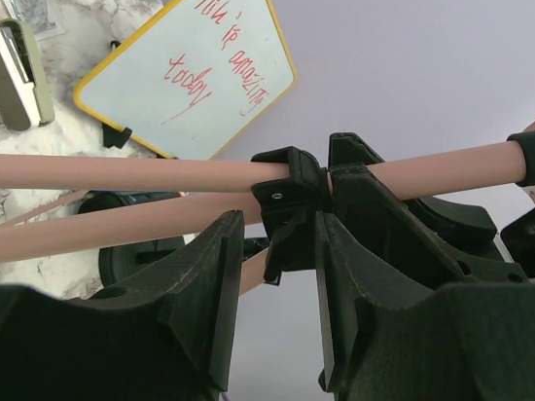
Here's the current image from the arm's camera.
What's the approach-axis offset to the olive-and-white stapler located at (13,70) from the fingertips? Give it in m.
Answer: roughly 0.217 m
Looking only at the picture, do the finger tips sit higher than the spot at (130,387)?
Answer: yes
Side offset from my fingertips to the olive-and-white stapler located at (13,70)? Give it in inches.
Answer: left by 10.1 in
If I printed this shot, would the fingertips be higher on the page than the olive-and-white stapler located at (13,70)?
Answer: no
